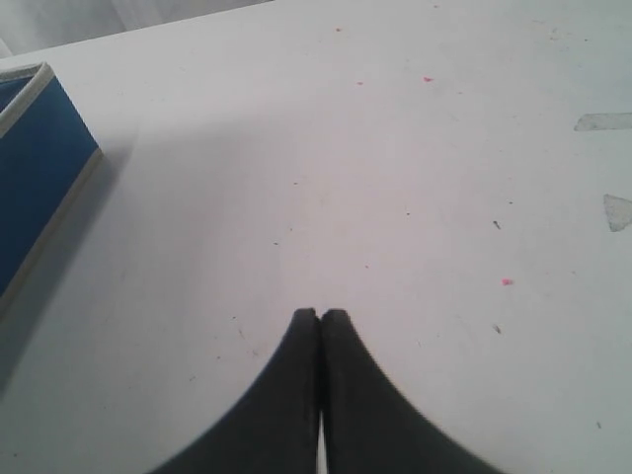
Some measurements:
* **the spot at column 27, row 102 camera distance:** 35.5 centimetres.
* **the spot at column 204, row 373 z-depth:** 26.3 centimetres.
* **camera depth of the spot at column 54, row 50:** 67.2 centimetres.
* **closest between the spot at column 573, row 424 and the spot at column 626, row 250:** The spot at column 573, row 424.
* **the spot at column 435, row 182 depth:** 34.1 centimetres.
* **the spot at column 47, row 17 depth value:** 73.1 centimetres.
